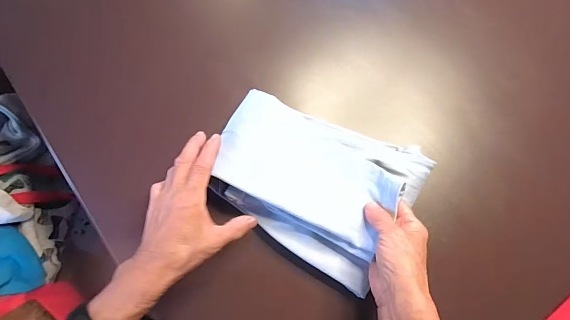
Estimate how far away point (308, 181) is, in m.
0.366
